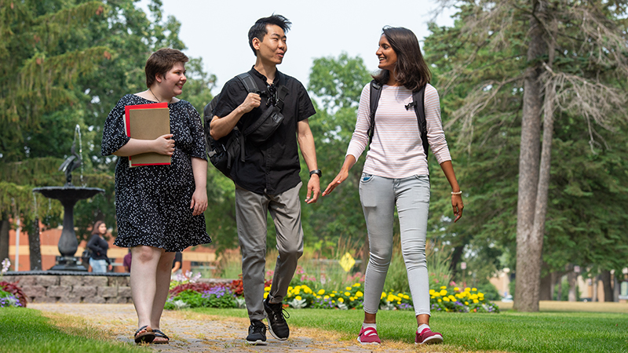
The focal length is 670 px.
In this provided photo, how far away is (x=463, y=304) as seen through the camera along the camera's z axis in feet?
38.7

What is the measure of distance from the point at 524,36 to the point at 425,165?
16271mm

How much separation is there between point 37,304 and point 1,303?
3.61 meters

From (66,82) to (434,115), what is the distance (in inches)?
913

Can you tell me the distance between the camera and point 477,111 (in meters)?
18.2

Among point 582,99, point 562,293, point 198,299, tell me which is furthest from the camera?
point 562,293

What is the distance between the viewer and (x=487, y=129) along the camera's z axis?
75.3ft

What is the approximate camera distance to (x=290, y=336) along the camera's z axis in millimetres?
5562

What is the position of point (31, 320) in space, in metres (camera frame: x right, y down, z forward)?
(-2.63, 1.34, 6.27)

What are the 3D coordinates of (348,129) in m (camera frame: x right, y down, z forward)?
(1.90, -2.53, 36.56)

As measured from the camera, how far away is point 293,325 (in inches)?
263

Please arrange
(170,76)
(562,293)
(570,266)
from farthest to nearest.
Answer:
(562,293)
(570,266)
(170,76)

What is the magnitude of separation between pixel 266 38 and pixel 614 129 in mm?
15984

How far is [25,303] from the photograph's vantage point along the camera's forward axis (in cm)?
1019

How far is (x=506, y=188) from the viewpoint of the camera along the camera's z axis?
22703mm

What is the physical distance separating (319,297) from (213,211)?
2524 cm

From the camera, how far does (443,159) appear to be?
491 cm

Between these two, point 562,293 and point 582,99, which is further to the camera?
point 562,293

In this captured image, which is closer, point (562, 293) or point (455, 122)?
point (455, 122)

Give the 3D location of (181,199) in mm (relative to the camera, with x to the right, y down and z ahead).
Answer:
(-929, 163, 4730)

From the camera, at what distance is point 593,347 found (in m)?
4.67

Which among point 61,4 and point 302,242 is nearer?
point 302,242

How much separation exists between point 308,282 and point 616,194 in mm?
14759
